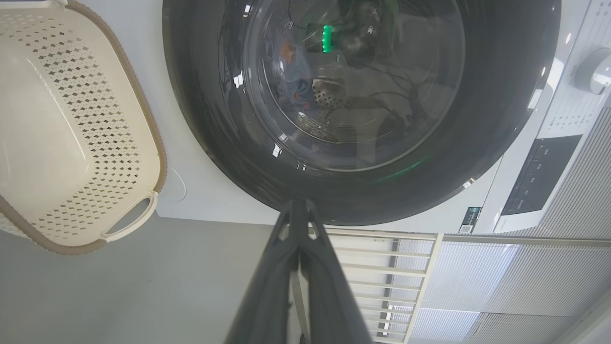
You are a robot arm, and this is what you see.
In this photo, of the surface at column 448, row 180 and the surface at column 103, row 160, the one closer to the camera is the surface at column 448, row 180.
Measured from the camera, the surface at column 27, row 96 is 33.3 cm away.
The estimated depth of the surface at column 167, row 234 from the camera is 60.7 cm.
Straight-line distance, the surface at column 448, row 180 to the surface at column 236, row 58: 33.7 cm.
